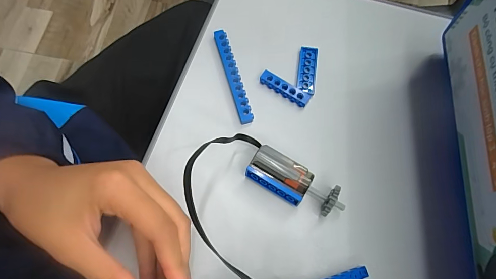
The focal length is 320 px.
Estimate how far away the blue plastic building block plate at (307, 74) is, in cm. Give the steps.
Endpoints: (309, 46), (305, 92)
Physical size ~ 4.2 cm
Apparent size = sqrt((309 - 305)**2 + (92 - 46)**2) = 46 px
Distance = focal length * physical size / apparent size = 320 * 4.2 / 46 = 29.2 cm
